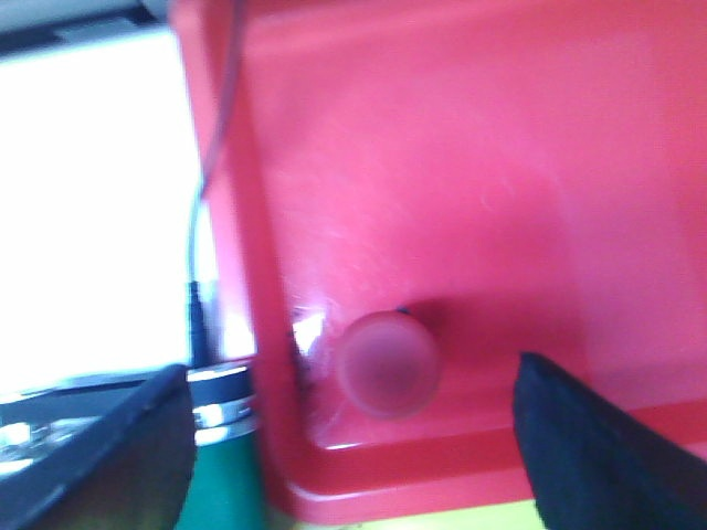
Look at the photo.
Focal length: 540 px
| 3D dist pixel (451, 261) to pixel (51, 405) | 18 centimetres |
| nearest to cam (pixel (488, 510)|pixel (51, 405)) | Pixel (51, 405) |
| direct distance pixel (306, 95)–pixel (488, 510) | 22 centimetres |
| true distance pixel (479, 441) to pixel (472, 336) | 5 centimetres |
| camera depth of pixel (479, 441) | 25 centimetres |
